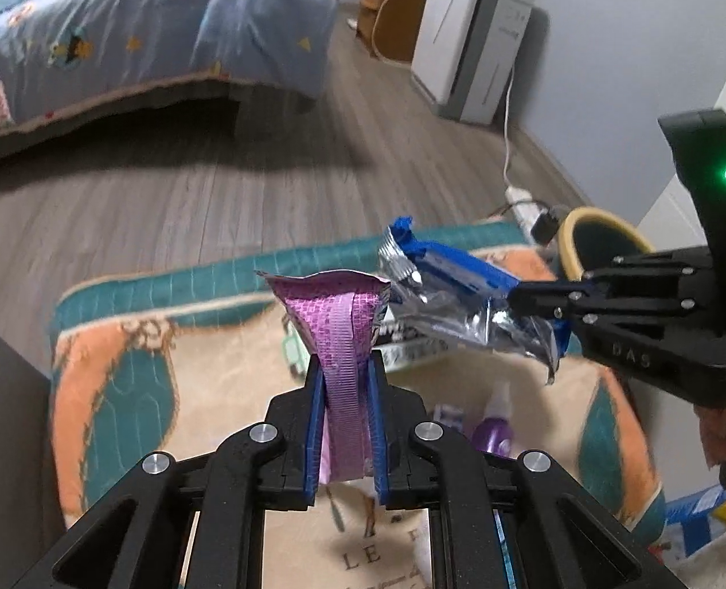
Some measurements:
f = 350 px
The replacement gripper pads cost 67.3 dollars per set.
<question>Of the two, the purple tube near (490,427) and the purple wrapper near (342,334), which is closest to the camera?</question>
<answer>The purple wrapper, by the look of it.</answer>
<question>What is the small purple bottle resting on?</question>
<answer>The small purple bottle is on the patterned cloth with teal, orange and beige areas.</answer>
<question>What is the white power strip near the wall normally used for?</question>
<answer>Plugging in electrical devices</answer>
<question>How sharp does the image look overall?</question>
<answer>The image looks somewhat soft and slightly blurry, especially in the background.</answer>
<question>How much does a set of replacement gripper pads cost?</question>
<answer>A set of replacement gripper pads costs 67.3 dollars.</answer>
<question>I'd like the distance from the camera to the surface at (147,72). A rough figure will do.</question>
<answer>It's about 569 mm away.</answer>
